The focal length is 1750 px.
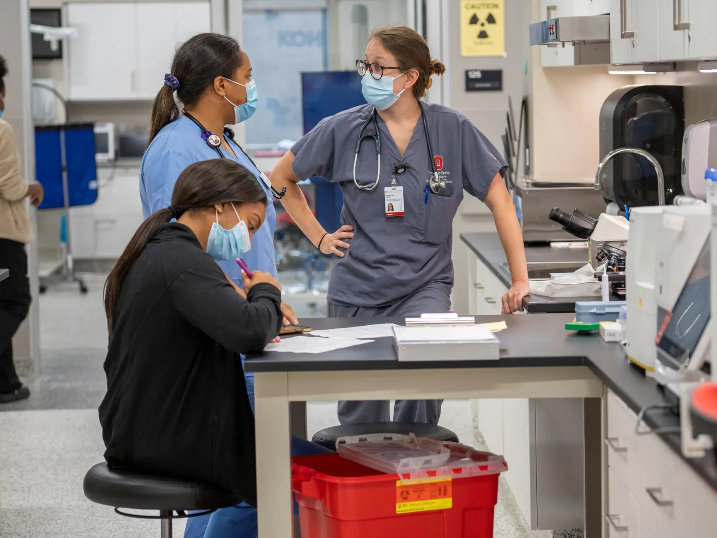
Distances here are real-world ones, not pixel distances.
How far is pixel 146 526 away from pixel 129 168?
31.8 ft

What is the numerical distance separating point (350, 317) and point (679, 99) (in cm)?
190

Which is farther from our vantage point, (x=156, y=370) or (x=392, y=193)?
(x=392, y=193)

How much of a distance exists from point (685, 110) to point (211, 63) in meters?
1.96

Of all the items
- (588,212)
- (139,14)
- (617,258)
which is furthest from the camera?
(139,14)

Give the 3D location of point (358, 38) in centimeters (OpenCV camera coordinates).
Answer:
(0, -112, 855)

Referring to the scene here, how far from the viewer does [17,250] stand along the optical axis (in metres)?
7.64

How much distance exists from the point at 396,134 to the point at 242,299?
1753 mm

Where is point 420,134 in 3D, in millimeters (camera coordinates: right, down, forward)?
(179, -387, 5033)

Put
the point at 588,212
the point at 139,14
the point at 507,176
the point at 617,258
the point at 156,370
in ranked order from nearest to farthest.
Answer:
the point at 156,370 < the point at 617,258 < the point at 588,212 < the point at 507,176 < the point at 139,14

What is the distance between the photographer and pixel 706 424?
232cm

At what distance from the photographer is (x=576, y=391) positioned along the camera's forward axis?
3401 mm

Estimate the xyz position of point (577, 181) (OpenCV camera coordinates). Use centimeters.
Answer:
(89, -35, 708)

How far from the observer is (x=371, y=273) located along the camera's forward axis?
4966 millimetres

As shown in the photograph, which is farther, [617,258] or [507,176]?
[507,176]

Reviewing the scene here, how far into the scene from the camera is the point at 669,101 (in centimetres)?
586

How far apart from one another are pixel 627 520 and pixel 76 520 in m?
2.93

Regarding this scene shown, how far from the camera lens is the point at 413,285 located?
4951mm

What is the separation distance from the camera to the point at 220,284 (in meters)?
3.42

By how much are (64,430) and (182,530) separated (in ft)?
6.70

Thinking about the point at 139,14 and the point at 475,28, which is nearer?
the point at 475,28

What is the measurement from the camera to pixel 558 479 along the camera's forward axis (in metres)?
4.83

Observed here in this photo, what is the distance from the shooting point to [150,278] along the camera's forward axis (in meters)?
3.45
